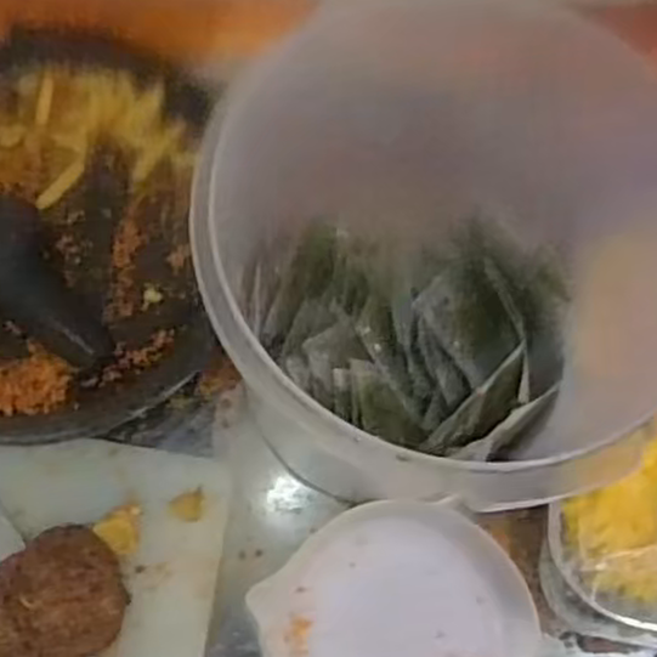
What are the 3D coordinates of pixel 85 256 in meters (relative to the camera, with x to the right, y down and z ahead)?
(-0.167, -0.049, 0.615)

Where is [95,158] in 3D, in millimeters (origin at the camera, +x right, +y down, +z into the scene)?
(-165, -120, 638)

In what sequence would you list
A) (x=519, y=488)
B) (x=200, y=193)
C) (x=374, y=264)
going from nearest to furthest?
(x=200, y=193)
(x=519, y=488)
(x=374, y=264)

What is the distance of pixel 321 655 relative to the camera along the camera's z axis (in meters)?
0.545

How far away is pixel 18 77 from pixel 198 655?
420 mm

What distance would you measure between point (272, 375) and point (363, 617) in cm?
22.7

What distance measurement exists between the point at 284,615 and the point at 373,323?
0.191m

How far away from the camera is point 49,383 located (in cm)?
56.5

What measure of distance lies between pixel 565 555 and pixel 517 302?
164 mm

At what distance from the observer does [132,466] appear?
60.2 centimetres

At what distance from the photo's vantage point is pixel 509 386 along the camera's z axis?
58.2cm

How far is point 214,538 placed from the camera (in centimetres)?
58.6

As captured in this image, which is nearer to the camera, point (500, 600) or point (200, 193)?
point (200, 193)

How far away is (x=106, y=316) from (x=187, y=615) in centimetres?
20.3

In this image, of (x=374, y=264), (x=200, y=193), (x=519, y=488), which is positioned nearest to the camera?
(x=200, y=193)

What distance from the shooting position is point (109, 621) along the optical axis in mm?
551

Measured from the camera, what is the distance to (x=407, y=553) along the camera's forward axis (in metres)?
0.554

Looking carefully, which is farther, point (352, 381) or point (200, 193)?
point (352, 381)

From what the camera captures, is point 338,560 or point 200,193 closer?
point 200,193

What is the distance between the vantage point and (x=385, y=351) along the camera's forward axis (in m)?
0.586

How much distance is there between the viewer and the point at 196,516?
1.928 ft

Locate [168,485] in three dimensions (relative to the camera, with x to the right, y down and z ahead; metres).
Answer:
(-0.108, 0.105, 0.597)

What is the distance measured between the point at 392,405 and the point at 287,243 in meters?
0.124
